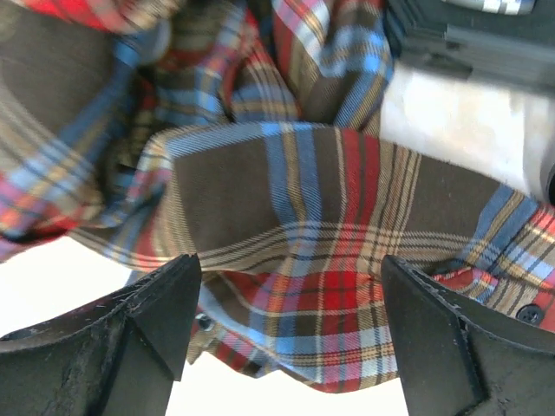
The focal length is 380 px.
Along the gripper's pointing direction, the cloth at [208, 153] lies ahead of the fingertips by 3.9 cm.
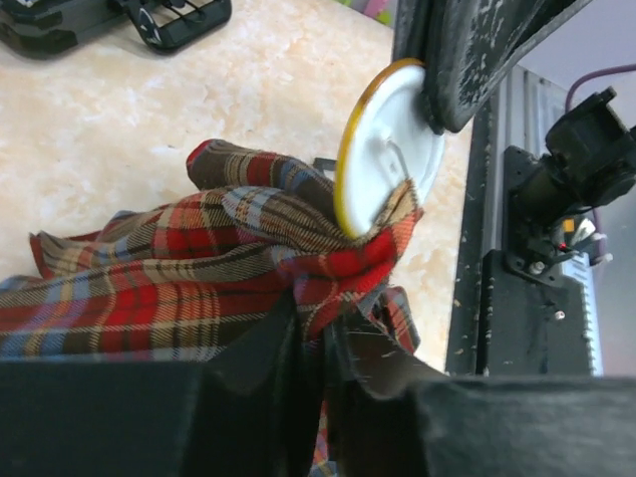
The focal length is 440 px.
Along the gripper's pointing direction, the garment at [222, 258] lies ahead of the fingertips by 1.2 cm.
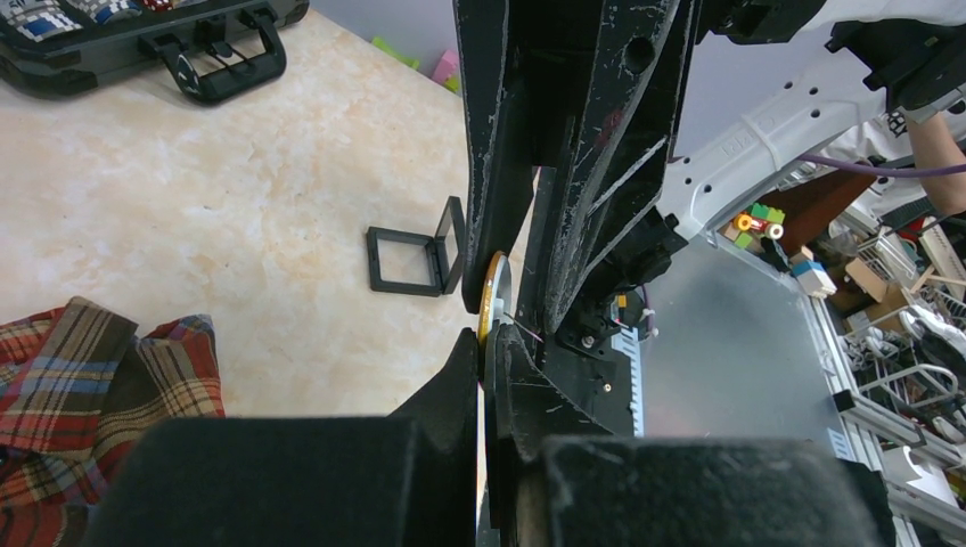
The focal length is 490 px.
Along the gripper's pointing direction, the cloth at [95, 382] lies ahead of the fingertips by 4.6 cm.
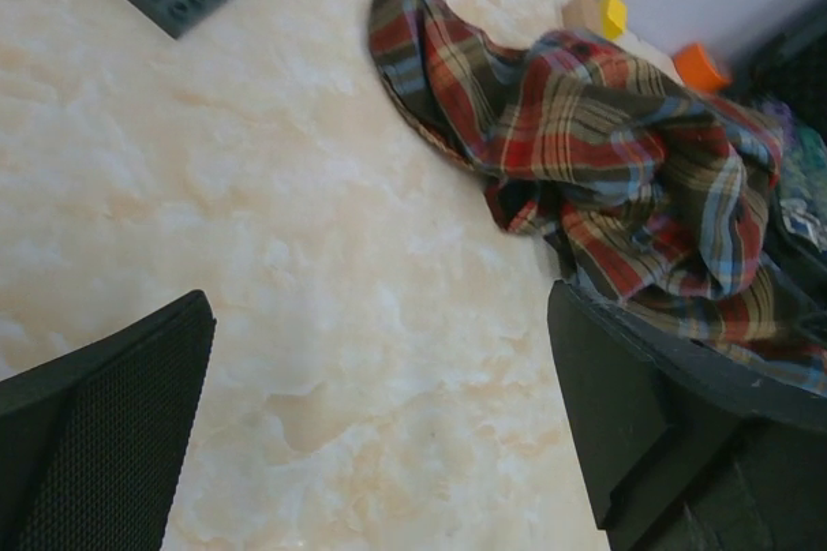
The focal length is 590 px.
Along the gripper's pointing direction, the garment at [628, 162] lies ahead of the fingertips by 16.7 cm.
